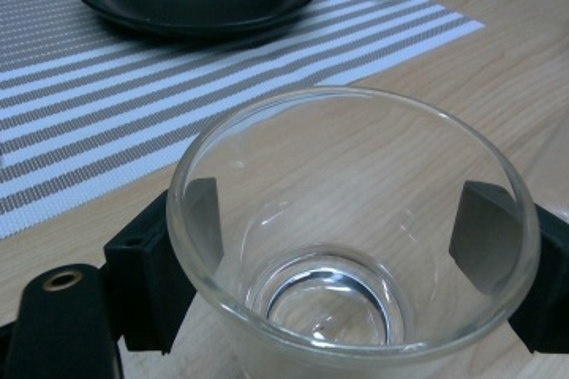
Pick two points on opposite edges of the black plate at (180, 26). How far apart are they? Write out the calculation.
Real size: about 15.6 cm
Edges: (109, 19), (293, 19)
Size in pixels = 293 - 109 = 184 px
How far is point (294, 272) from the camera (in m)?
0.14
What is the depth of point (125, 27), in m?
0.29
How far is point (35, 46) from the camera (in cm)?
26.5
